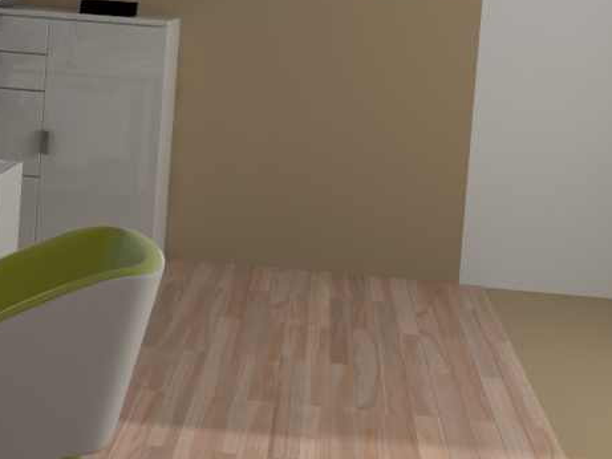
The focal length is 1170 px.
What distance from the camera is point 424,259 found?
5.36 metres

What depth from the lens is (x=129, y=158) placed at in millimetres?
4908

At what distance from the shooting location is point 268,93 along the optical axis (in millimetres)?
5212

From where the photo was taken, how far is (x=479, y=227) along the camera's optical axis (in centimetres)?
532

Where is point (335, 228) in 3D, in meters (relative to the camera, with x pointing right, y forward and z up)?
(0.13, 5.34, 0.01)

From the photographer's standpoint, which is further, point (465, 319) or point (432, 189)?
point (432, 189)

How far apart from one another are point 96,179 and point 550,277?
2.06 metres

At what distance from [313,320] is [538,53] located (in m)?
1.58

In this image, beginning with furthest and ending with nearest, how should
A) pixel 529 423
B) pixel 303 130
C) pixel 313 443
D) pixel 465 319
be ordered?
pixel 303 130
pixel 465 319
pixel 529 423
pixel 313 443

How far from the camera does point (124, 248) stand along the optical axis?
89.8 inches

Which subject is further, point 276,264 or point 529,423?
point 276,264

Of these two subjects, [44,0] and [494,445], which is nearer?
[494,445]

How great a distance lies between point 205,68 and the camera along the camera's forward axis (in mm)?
5197

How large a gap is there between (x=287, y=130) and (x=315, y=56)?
0.36m

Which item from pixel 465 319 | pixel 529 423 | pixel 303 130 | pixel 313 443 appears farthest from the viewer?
pixel 303 130

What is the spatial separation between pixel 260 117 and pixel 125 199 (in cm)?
73

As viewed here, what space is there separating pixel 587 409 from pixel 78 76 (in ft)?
7.81

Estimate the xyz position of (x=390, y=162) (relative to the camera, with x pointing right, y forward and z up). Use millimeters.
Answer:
(380, 5267, 301)

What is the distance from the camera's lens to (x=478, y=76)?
518 cm

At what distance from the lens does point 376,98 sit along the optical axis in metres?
5.21

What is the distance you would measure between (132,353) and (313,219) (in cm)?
325

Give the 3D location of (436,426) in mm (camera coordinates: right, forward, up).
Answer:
(391, 3704, -584)

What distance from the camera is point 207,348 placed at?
13.9ft
